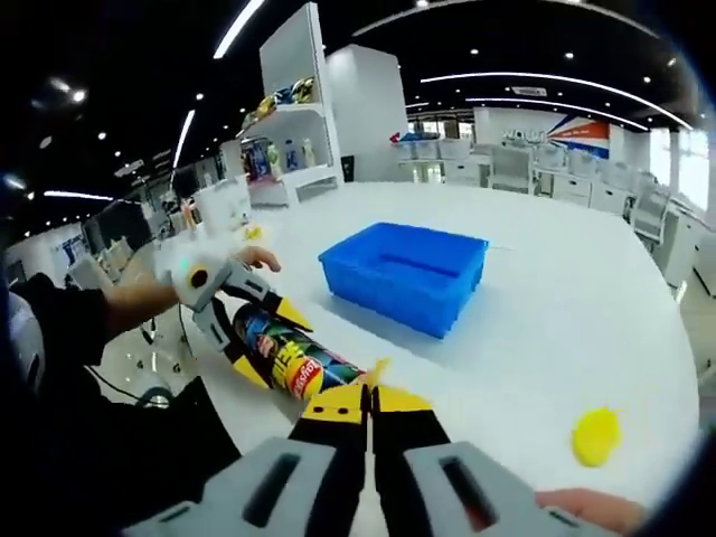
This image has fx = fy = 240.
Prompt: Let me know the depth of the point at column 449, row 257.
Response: 38.9cm.

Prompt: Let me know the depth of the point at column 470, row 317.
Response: 30.8cm.

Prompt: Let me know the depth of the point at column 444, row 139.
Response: 224.3cm.

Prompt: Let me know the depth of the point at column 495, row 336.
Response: 26.9cm.

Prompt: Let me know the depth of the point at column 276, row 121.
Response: 107.3cm.

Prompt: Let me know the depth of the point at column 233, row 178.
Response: 97.8cm.

